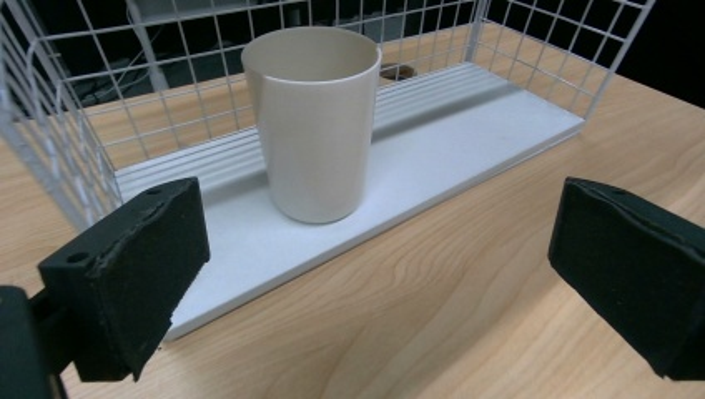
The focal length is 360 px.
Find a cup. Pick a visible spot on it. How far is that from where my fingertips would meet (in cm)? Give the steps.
Where the fingertips would meet: at (384, 206), depth ≈ 11.2 cm
Cup: at (311, 64), depth ≈ 22.3 cm
Ahead = object depth - fingertip depth = 22.3 - 11.2 = 11.1 cm
Right of the fingertips ≈ -3.5 cm
Down from the fingertips ≈ -8.6 cm
Total distance = √(ahead² + right² + down²) = √(11.1² + (-3.5)² + (-8.6)²) = 14.5 cm
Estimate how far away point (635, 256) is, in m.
0.07
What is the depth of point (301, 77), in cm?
22.6
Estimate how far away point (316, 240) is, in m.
0.23
